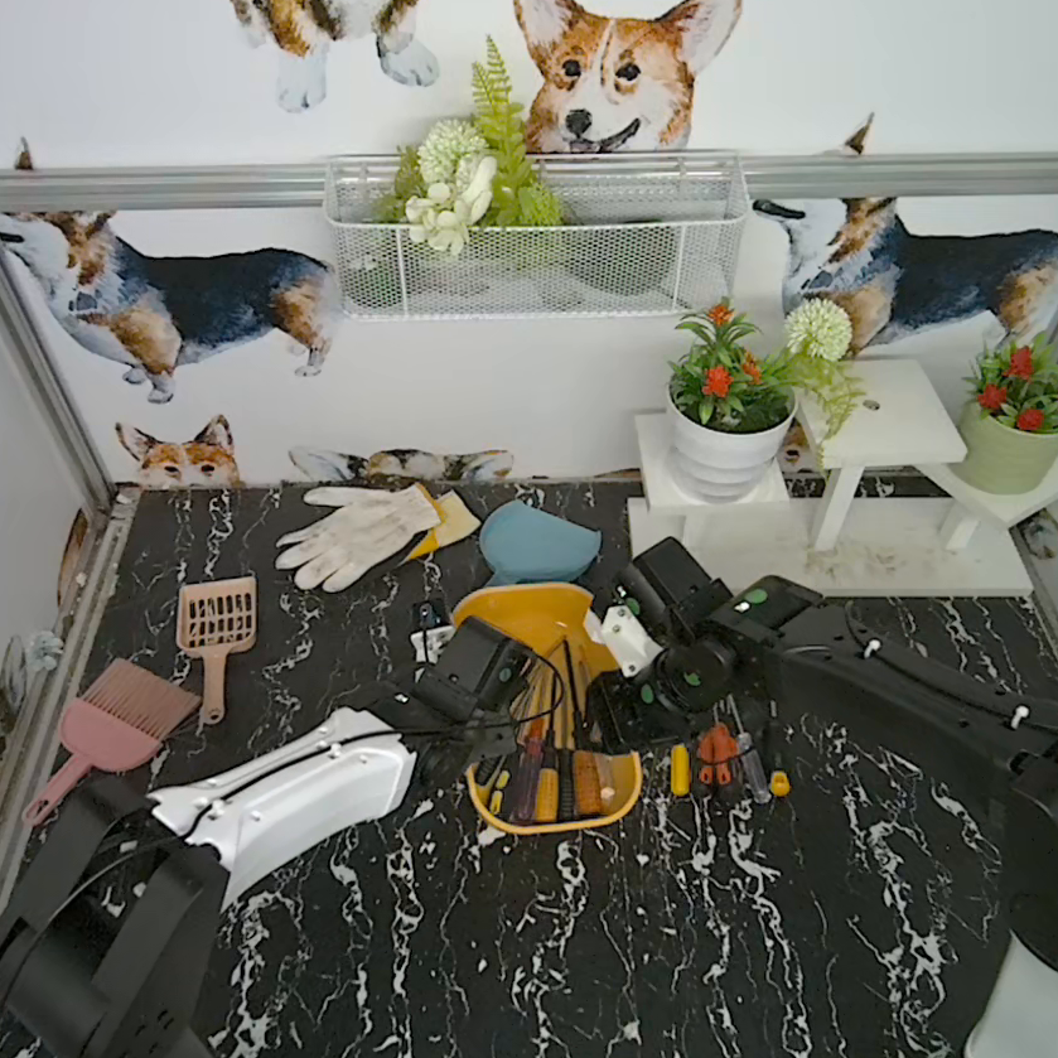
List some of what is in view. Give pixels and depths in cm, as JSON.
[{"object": "yellow cloth under glove", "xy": [453, 518], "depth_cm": 119.3}, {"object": "white pot red flowers", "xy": [713, 463], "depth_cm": 94.6}, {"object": "white hydrangea flower sprig", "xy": [812, 368], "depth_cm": 91.7}, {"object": "white work glove", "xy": [331, 551], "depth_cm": 113.9}, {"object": "green pot red flowers", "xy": [1022, 414], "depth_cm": 93.5}, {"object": "brown plastic slotted scoop", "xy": [215, 619], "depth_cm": 110.5}]
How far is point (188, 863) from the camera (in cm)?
46.1
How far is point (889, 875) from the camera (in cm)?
90.7
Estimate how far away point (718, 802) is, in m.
0.95
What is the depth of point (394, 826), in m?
0.94
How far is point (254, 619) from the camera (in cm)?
109.1
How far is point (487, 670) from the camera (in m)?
0.70
